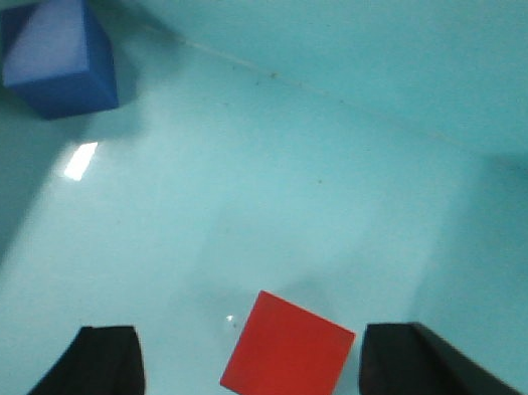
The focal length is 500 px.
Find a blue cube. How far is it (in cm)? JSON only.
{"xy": [57, 55], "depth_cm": 20.5}
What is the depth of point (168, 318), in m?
0.215
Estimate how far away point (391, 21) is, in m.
0.163
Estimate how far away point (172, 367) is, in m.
0.211
